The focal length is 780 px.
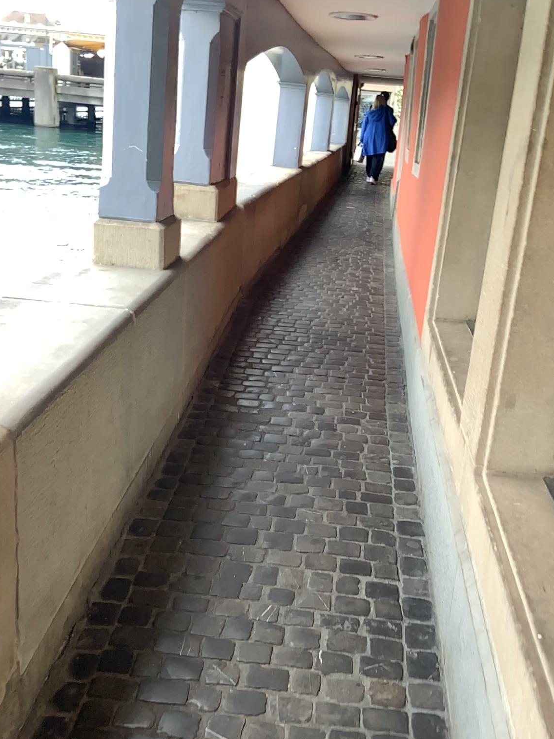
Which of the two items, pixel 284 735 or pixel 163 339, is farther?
pixel 163 339

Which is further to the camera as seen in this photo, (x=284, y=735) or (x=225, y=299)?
(x=225, y=299)

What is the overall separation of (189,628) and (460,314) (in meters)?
1.83

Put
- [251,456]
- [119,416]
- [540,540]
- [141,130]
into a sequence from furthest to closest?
[251,456]
[141,130]
[119,416]
[540,540]

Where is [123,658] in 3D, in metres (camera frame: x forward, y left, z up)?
(1.99, 0.39, -0.72)

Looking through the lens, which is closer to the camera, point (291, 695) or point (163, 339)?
point (291, 695)

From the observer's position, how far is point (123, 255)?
2951 millimetres

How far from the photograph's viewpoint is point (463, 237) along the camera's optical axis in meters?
3.31

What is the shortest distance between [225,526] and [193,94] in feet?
7.97

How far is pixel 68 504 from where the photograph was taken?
6.44 ft

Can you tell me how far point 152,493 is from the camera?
2.83m

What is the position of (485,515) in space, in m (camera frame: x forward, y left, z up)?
(1.82, -0.48, -0.34)

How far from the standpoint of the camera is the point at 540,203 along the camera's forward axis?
1.76 m

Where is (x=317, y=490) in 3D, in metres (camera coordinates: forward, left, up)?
(2.91, -0.15, -0.44)

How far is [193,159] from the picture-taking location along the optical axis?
4.15 m

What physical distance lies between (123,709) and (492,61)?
2.59 m

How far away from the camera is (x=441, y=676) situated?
195cm

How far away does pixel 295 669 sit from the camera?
6.53ft

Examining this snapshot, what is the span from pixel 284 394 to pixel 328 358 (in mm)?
613

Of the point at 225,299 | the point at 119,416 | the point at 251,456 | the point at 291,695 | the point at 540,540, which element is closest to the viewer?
the point at 540,540

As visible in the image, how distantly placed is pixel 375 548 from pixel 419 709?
695mm

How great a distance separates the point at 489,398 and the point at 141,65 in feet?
5.85

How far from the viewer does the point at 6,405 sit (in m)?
1.60
